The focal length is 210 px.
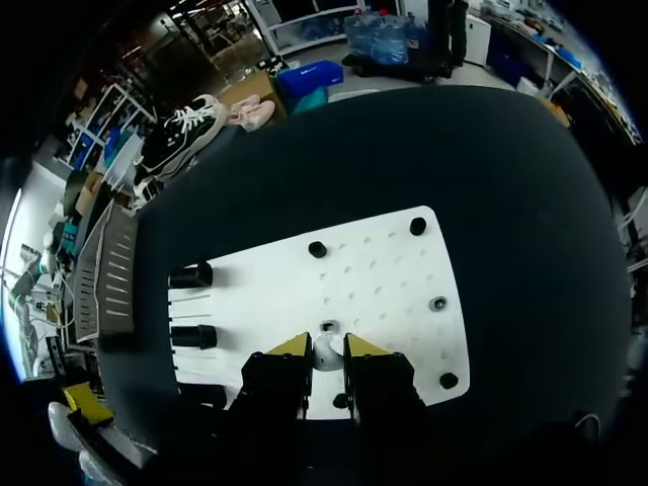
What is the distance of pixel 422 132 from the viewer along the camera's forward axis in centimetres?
18.9

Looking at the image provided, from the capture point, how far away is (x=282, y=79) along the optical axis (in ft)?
2.79

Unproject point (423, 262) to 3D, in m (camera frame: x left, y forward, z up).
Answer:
(-0.072, 0.150, -0.006)

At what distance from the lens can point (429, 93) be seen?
20.6 cm

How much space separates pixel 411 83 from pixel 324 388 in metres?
1.97

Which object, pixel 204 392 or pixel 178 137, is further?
pixel 178 137

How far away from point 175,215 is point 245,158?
0.14m

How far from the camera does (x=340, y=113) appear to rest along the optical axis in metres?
0.22

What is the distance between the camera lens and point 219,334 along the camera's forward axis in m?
0.18

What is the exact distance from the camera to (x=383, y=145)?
0.20m

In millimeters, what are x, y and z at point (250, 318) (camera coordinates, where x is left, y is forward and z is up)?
(68, 173, -56)

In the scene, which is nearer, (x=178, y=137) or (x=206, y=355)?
(x=206, y=355)

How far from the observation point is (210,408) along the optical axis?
0.520 feet

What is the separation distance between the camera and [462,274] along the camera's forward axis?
14.5cm

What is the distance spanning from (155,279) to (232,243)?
0.16 meters

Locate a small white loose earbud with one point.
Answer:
(324, 347)

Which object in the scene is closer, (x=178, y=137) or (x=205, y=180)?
(x=205, y=180)

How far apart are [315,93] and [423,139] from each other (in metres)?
1.05
